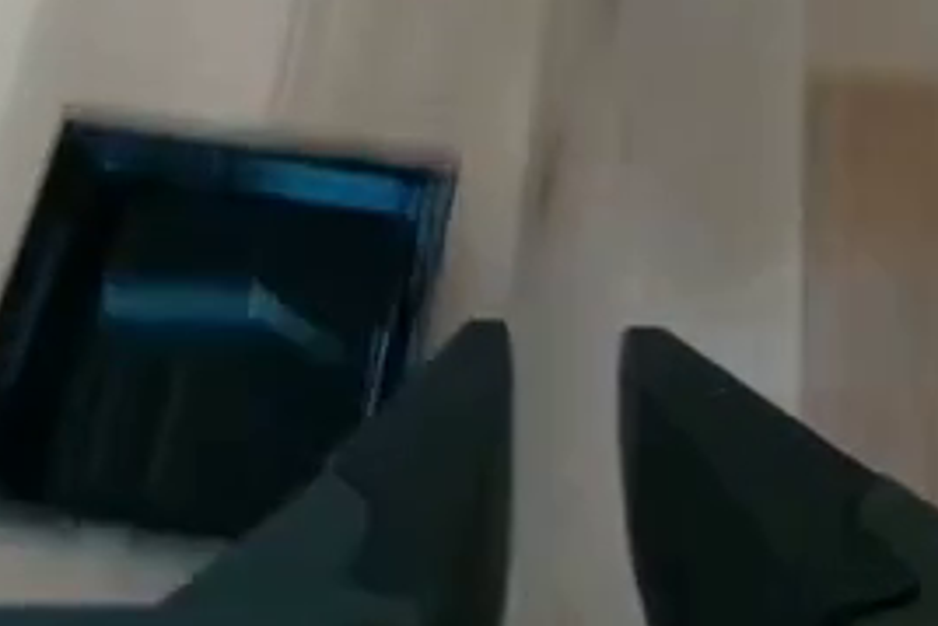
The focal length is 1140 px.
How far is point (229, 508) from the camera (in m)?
0.165
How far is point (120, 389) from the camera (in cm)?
17.4
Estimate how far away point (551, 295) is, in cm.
17.7
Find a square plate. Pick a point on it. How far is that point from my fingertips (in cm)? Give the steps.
Where the fingertips would meet: pixel (585, 389), depth ~ 11.0 cm
Square plate: pixel (204, 326), depth ~ 17.7 cm
Ahead = object depth - fingertip depth = 17.7 - 11.0 = 6.7 cm
Right of the fingertips ~ -5.3 cm
Down from the fingertips ~ 0.2 cm
Straight-line distance = sqrt(ahead**2 + right**2 + down**2) = sqrt(6.7**2 + (-5.3)**2 + 0.2**2) = 8.5 cm
